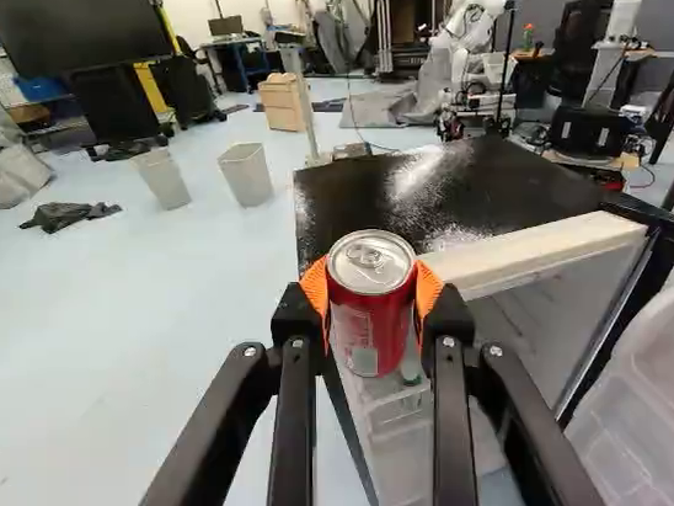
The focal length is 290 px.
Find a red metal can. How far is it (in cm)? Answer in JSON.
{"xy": [370, 265], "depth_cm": 18.1}
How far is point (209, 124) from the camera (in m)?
4.385
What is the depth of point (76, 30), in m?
2.655
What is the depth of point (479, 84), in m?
2.399
